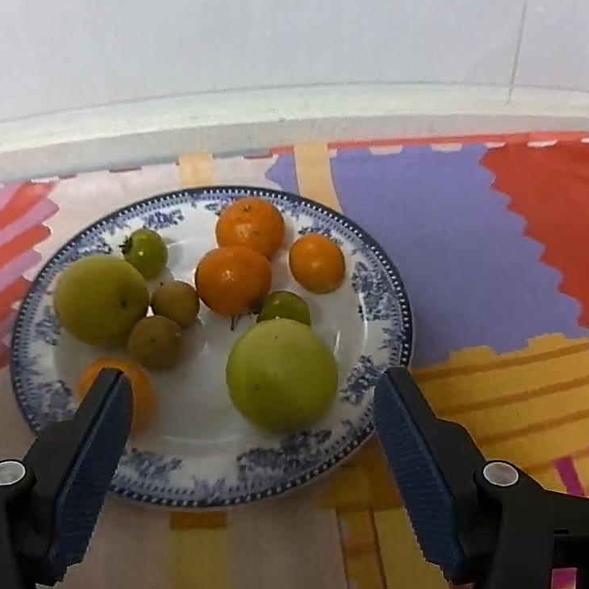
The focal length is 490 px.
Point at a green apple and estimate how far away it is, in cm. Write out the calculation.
Location: (284, 377)
Edges: (241, 336), (321, 416)
Apparent size = √((321 − 241)² + (416 − 336)²) = 113 px
Real size ≈ 4.8 cm
Distance = focal length × real size / apparent size = 490 × 4.8 / 113 = 20.8 cm
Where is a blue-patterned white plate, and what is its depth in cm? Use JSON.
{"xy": [199, 456], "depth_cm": 20.1}
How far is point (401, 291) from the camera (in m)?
0.259
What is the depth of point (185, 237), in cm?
31.5
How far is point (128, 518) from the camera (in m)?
0.186
